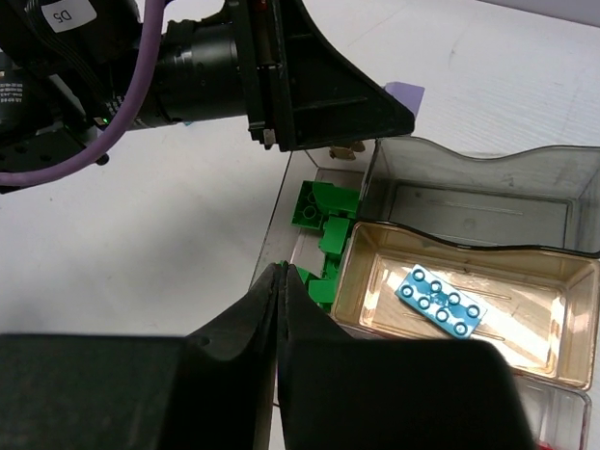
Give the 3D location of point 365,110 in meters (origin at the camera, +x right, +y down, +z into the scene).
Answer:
(0.040, -0.070, 0.232)

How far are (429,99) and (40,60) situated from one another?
1.074 ft

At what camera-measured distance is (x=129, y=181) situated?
510mm

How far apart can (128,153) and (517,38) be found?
48.9 centimetres

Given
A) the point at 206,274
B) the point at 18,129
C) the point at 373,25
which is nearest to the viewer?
the point at 18,129

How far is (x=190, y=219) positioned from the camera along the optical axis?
447 mm

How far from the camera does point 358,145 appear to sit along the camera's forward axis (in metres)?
0.35

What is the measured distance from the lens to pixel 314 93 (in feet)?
0.74

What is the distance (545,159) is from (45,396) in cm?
32.3

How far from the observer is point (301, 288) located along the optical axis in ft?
0.38

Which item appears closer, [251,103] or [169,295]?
[251,103]

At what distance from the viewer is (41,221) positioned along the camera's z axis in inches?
21.88

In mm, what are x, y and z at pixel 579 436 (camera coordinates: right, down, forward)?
(155, 118, 206)

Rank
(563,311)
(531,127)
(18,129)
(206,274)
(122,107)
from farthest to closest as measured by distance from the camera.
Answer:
1. (206,274)
2. (531,127)
3. (563,311)
4. (18,129)
5. (122,107)

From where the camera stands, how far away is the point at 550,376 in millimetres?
266

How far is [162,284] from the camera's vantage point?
1.408ft

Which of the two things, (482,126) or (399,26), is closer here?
(482,126)

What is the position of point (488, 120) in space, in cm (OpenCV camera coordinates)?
(17.6, -9.7, 35.3)

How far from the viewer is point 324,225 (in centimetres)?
33.0

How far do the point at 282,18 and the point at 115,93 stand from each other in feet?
0.36

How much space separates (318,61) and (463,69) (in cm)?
23.2

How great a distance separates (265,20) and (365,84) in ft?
0.22
